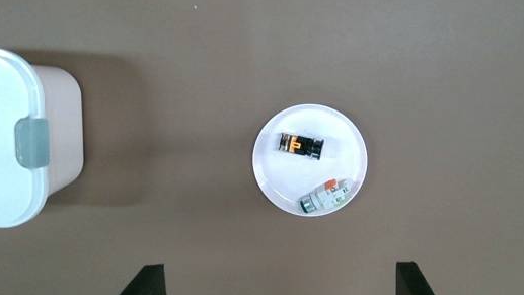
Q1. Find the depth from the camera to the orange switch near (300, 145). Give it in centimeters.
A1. 61.5 cm

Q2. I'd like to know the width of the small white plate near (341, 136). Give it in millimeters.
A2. 186 mm

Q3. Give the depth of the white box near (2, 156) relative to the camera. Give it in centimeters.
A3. 50.8 cm

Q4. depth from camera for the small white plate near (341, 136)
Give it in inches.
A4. 25.2 in

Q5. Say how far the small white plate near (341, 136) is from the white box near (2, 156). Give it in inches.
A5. 18.6 in

